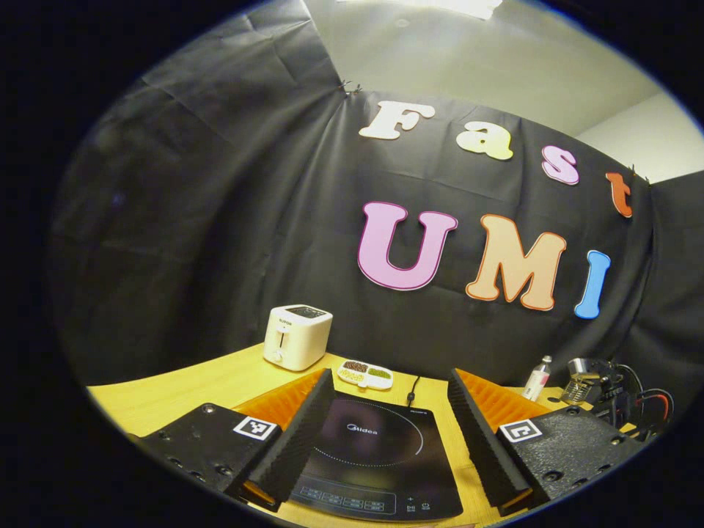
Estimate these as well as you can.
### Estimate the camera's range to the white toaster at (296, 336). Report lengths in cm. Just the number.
54.4

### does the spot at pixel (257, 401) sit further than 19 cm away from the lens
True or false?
false

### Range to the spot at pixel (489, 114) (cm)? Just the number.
75.1

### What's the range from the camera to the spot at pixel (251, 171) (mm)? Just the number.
643

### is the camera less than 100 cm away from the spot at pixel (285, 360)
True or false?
true

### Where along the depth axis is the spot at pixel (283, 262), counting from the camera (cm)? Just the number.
83.7

